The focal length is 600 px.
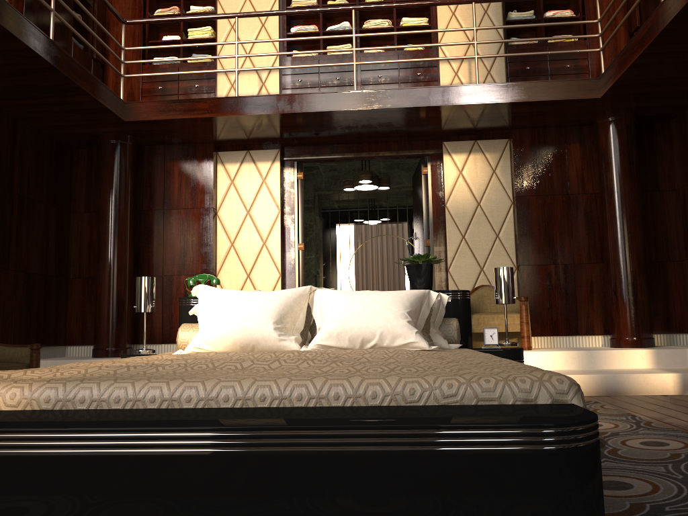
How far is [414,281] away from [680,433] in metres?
1.38

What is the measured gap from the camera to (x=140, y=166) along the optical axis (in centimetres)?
552

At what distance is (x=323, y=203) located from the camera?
7.40 m

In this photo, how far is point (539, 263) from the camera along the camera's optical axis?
5130mm

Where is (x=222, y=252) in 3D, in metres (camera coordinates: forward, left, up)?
(5.45, 1.11, 0.05)

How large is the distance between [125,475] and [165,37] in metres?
5.76

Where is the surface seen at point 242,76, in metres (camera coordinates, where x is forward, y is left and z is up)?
(5.64, 0.96, 1.72)

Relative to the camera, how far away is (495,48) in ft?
18.0

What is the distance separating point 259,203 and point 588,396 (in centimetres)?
318

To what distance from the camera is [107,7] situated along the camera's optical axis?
476cm

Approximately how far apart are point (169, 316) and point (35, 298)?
3.57 feet

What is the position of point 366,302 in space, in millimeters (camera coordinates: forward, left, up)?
(2373, -90, -178)

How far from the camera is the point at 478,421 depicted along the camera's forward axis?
36.5 inches

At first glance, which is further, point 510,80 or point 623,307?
point 510,80

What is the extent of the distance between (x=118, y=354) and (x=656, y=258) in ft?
15.1

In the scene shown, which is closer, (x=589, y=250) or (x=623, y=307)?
(x=623, y=307)

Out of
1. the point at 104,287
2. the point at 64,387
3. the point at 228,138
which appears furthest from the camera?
the point at 228,138

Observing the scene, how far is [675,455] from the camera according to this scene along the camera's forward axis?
2.10 metres

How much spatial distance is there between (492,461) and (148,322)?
487 centimetres

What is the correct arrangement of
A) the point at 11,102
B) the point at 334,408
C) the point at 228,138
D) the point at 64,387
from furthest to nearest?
the point at 228,138 > the point at 11,102 > the point at 64,387 > the point at 334,408

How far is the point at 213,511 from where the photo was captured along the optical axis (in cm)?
92

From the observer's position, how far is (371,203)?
735cm

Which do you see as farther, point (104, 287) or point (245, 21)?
point (245, 21)
